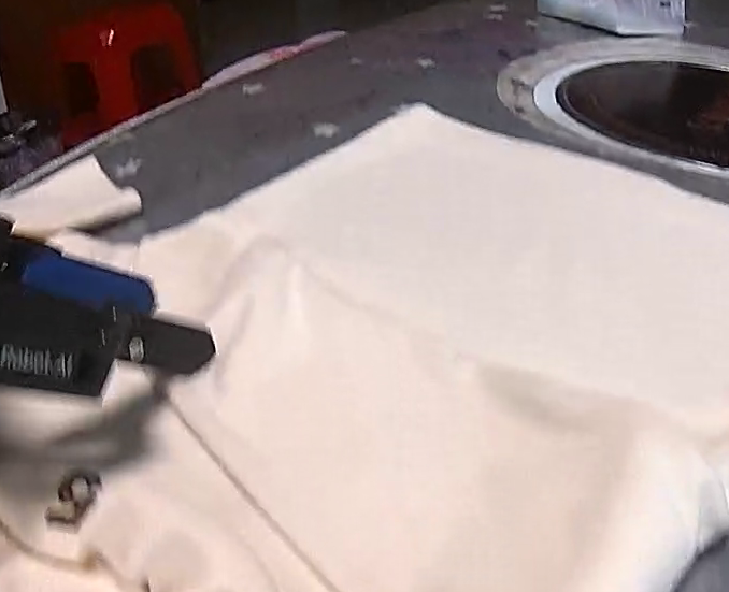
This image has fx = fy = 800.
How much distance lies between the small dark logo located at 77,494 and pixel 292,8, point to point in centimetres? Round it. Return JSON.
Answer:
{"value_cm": 384}
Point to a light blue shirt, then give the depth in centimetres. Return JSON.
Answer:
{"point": null, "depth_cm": null}
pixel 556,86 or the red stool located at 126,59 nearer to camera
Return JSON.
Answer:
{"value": "pixel 556,86"}
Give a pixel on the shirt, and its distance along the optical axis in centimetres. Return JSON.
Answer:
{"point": [508, 371], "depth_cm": 26}
